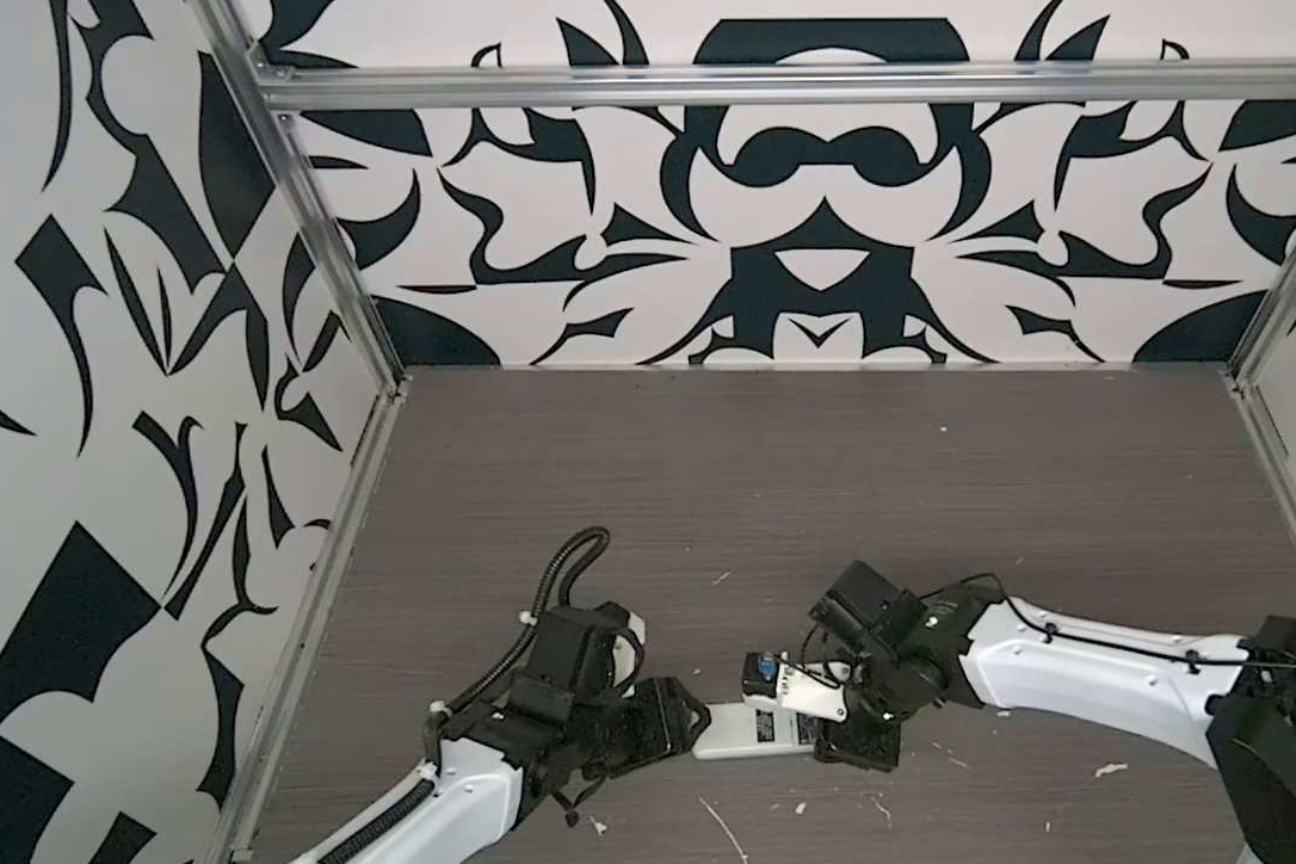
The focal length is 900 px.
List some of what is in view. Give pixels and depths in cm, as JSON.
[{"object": "aluminium frame rail", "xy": [858, 87], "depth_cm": 93.5}]
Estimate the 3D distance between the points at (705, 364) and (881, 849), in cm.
68.6
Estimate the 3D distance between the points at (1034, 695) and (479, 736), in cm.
37.5
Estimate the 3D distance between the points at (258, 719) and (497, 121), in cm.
69.6
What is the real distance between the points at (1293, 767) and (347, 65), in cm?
103.3
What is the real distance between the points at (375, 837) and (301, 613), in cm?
64.5
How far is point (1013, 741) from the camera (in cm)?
90.8
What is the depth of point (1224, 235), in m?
1.114
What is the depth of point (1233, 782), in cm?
47.9
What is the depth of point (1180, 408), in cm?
122.5
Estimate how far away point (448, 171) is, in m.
1.040
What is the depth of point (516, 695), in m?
0.686
